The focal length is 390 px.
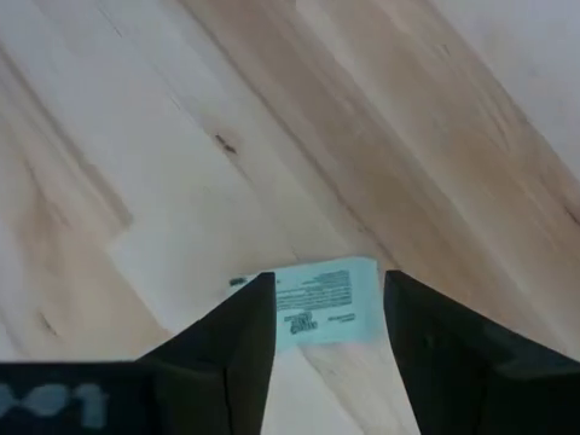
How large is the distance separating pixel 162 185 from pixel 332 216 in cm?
7.6

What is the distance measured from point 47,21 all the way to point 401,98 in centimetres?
16.3

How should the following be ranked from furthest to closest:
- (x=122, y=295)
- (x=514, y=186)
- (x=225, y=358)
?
(x=122, y=295)
(x=514, y=186)
(x=225, y=358)

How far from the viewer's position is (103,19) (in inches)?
6.98

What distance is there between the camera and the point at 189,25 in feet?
0.566

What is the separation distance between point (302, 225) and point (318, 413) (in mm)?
82

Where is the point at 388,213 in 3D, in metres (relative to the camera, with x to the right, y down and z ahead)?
(0.041, -0.002, 0.163)

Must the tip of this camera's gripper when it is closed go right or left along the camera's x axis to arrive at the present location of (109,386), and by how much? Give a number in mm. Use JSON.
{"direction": "left", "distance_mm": 29}

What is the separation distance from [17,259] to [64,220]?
0.099 feet

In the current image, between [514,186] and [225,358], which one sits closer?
[225,358]

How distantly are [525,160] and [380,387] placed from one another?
112mm

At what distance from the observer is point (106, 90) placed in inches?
6.98

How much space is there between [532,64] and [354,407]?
16.0 centimetres

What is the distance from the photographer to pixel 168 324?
0.175m

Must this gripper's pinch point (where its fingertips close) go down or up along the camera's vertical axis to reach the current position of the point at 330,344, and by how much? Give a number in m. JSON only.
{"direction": "down", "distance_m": 0.034}

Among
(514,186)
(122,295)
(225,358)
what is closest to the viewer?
(225,358)

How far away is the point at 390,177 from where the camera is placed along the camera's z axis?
0.534 ft

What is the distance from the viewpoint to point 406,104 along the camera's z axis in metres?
0.162

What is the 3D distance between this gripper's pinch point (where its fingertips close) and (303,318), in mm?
60

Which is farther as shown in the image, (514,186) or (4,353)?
(4,353)

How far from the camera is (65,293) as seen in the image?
0.181 m

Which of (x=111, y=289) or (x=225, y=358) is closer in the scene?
(x=225, y=358)

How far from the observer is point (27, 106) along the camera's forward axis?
0.182m

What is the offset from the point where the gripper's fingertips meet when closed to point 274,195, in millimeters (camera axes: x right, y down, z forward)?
(-19, -30, 60)

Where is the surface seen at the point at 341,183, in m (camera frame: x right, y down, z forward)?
(0.022, -0.014, 0.165)

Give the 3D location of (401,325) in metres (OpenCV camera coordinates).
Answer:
(0.026, 0.025, 0.090)

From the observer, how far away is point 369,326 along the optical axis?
0.536 ft
